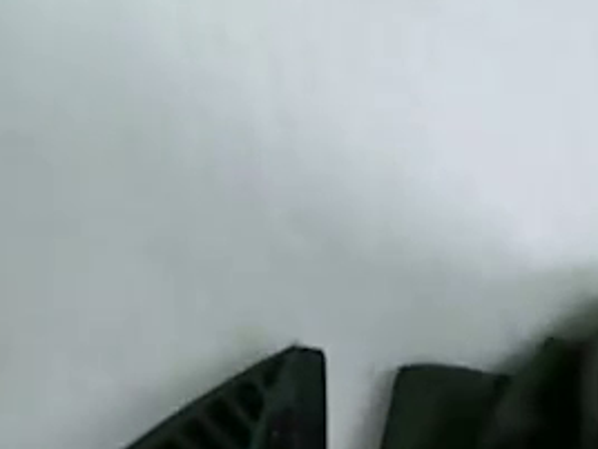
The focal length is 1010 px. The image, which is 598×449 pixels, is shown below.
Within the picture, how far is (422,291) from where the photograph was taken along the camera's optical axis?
120 mm

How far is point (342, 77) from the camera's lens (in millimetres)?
112

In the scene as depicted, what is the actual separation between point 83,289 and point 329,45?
4.3 cm

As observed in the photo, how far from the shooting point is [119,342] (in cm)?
12.6

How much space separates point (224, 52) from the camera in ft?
0.370

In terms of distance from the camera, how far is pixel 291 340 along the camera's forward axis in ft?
0.405

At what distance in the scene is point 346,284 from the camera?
4.75 inches

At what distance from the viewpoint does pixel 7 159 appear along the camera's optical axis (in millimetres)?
121

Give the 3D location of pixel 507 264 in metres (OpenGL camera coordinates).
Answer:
(0.025, -0.005, -0.118)

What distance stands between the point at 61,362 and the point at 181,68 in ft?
0.133

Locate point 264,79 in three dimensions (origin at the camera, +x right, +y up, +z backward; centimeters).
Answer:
(-0.4, 1.6, -11.3)

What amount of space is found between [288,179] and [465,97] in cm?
2.2

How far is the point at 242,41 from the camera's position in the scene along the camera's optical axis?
0.112 metres

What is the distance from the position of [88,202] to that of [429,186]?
4.0 centimetres

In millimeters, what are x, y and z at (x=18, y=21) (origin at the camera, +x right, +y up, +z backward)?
(-31, 23, -115)

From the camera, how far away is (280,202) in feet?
0.388

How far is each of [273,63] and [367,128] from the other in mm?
13
